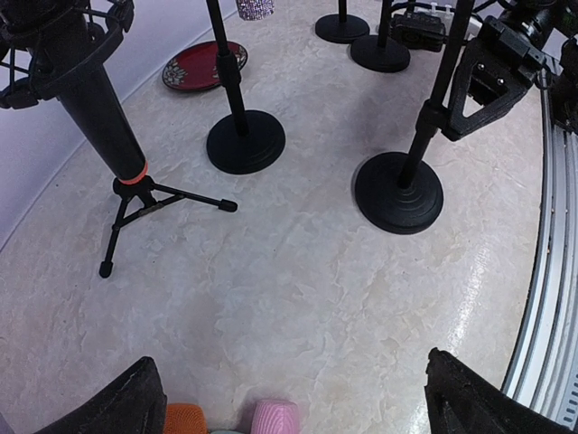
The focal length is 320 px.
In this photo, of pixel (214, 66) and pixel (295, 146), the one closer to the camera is pixel (295, 146).
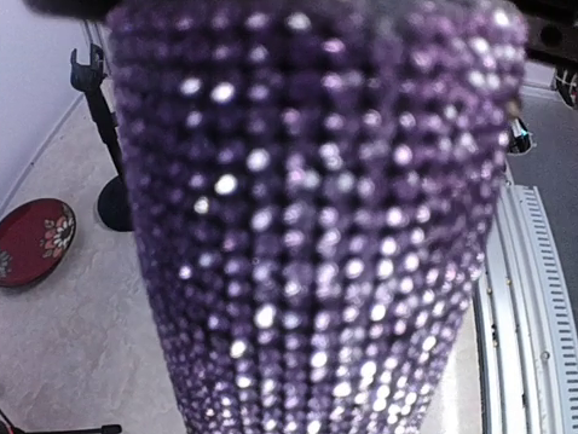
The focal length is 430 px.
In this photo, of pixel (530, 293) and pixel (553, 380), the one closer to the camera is pixel (553, 380).
